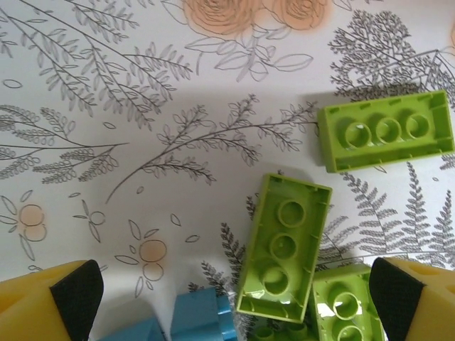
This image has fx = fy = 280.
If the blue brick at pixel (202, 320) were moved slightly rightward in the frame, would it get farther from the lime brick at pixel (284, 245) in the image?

No.

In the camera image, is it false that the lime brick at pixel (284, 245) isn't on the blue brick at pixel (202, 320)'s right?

Yes.

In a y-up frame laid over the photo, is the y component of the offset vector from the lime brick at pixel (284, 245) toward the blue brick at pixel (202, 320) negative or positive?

Negative.

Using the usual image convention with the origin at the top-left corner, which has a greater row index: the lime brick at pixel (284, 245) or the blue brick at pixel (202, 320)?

The blue brick.

